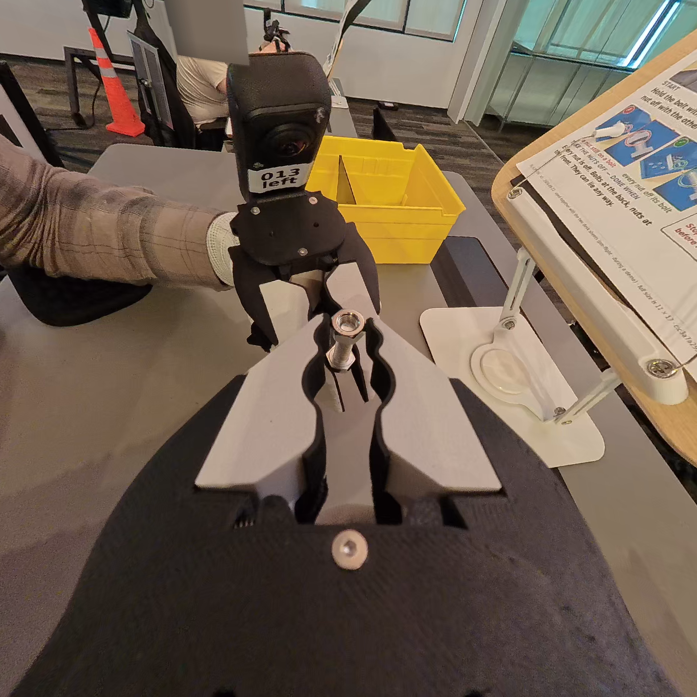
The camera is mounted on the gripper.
Q1. Which is nearer in depth, the instruction sheet at (x=611, y=181) or the spot at (x=550, y=563)?
A1. The spot at (x=550, y=563)

Q2. Distance of the spot at (x=112, y=33) relative to the instruction sheet at (x=611, y=181) in millimetres?
A2. Approx. 4903 millimetres

Q3. I need to know which is nearer the camera, the nut at (x=346, y=324) or the yellow divided bin at (x=396, y=226).
A3. The nut

Q4. For this image, determine the depth of the bolt at (x=340, y=349). Answer in millimetres.
A4. Approx. 162 millimetres

Q5. What is the distance between the camera and the spot at (x=8, y=512) in millimetres?
A5. Approx. 229 millimetres

Q6. What's the depth of the spot at (x=113, y=25) in this frame in millimetres?
A6. Approx. 2952 millimetres

Q7. Which sits closer to the camera, the spot at (x=112, y=33) or the spot at (x=662, y=628), in this frame?
A7. The spot at (x=662, y=628)

Q8. Would the spot at (x=174, y=497) be more than 130 millimetres from the camera in this shot?
A8. No

